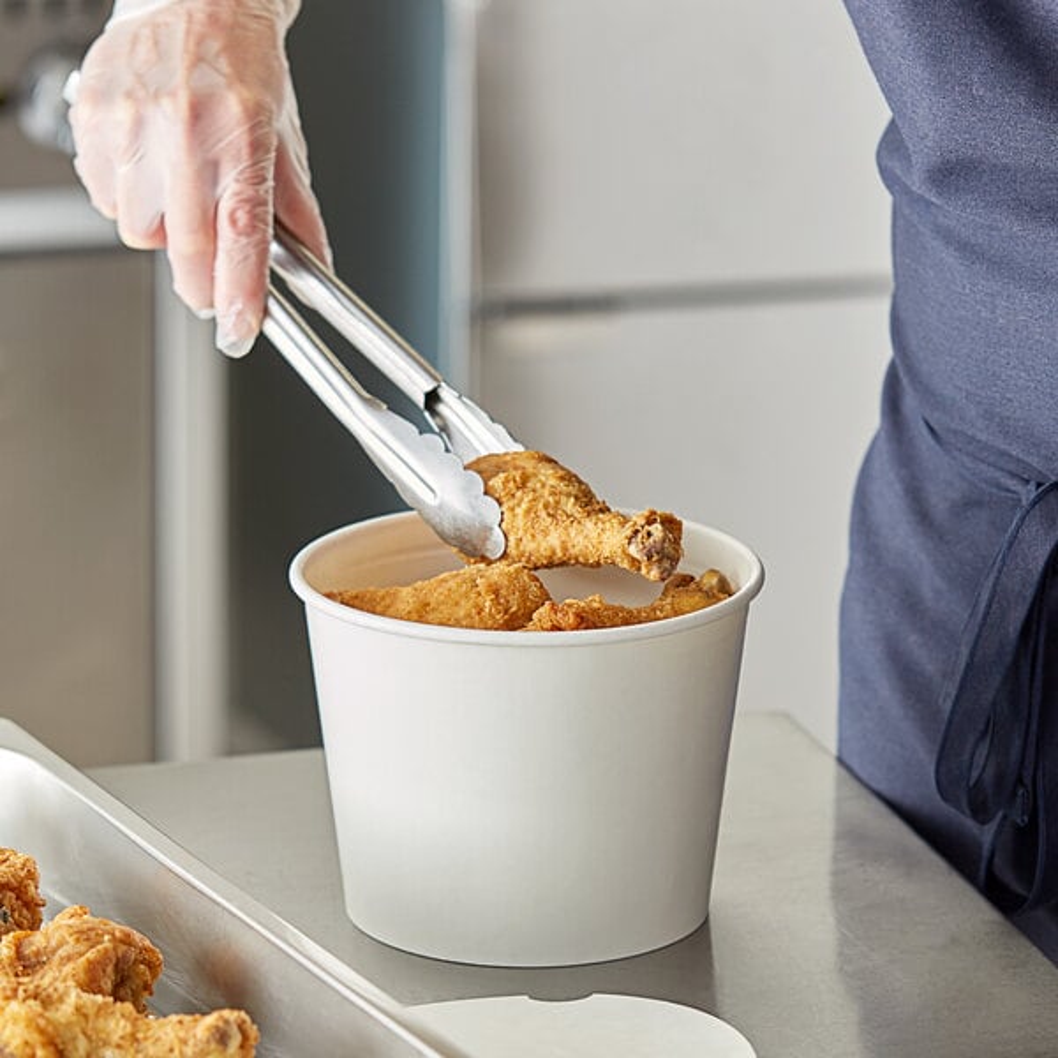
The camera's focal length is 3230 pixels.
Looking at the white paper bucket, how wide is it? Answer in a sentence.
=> The physical width of the white paper bucket comes out to 0.2 m.
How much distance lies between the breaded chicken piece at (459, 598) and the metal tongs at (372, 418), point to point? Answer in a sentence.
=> A string stretched from the breaded chicken piece at (459, 598) to the metal tongs at (372, 418) would measure 0.1 m.
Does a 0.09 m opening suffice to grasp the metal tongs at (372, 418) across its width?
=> Yes.
